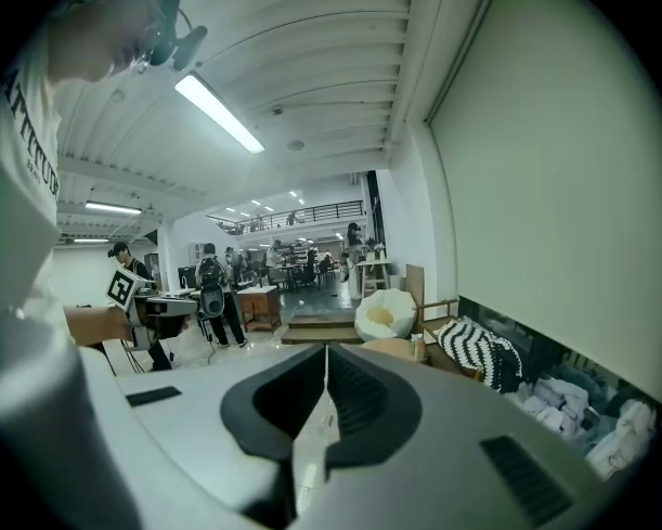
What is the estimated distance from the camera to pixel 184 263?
3.721 meters

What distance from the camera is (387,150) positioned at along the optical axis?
6.856 ft

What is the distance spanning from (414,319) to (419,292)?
1.115 ft

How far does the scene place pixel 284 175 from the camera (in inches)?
103.28

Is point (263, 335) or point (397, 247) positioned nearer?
point (263, 335)

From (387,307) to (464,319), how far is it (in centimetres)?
140.3

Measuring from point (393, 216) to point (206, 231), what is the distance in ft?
17.613

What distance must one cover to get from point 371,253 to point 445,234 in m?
1.797

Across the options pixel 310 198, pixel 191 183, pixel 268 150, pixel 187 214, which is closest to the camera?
pixel 268 150

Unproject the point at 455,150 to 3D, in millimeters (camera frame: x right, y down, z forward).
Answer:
(1058, -973, 1021)

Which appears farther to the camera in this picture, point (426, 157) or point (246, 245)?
point (246, 245)

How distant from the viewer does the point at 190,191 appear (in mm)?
2506

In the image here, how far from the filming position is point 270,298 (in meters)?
2.696

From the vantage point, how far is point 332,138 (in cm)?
196.8

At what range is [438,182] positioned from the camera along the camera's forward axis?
4.345ft

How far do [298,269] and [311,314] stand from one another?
187.3cm

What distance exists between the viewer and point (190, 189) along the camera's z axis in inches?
95.61

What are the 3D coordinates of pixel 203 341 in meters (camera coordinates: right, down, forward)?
(-2.197, 1.329, 2.245)

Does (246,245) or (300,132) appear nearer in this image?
(300,132)

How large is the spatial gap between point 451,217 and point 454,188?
27.6cm

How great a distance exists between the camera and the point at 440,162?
1289 millimetres

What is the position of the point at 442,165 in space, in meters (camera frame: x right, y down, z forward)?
(1.099, -0.979, 1.284)

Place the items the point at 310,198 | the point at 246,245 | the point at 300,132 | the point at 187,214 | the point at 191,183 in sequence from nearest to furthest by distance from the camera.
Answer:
the point at 300,132
the point at 191,183
the point at 187,214
the point at 246,245
the point at 310,198
